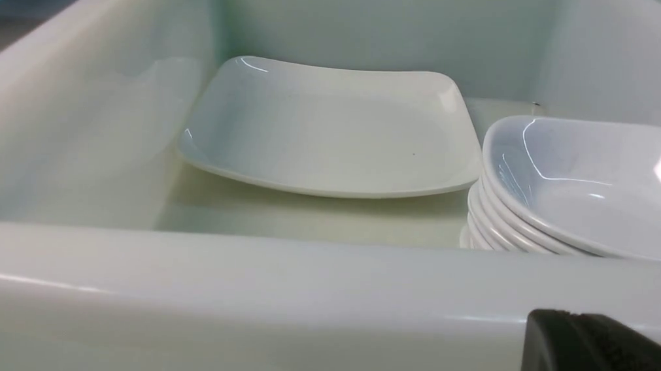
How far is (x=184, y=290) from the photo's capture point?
14.5 cm

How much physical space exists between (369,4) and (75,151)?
1.209 feet

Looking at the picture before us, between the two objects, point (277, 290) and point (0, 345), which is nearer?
point (277, 290)

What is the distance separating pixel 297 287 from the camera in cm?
14.6

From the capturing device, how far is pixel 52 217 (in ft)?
0.903

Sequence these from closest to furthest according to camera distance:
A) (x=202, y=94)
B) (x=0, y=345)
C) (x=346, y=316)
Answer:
(x=346, y=316) → (x=0, y=345) → (x=202, y=94)

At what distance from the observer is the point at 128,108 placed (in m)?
0.363

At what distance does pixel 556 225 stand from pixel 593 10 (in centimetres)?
37.1

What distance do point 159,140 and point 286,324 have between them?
11.82 inches

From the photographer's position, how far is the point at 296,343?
5.64 inches

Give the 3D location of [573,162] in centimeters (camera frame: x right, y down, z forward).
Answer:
(12.9, -1.2, 31.2)

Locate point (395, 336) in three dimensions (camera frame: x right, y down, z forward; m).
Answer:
(0.016, 0.037, 0.142)

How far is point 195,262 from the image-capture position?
0.153m

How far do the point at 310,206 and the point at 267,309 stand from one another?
0.286 meters

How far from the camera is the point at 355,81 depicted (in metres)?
0.608

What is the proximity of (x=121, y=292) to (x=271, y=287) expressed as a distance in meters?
0.036

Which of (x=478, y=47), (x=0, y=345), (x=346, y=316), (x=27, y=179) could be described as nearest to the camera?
(x=346, y=316)

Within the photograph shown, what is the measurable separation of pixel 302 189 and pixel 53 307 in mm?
276

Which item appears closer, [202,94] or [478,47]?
[202,94]

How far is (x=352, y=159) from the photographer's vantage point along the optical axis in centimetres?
48.9

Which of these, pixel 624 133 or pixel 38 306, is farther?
pixel 624 133

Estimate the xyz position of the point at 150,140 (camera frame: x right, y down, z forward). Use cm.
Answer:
(-12.0, -3.0, 40.0)

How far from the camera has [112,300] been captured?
0.470ft
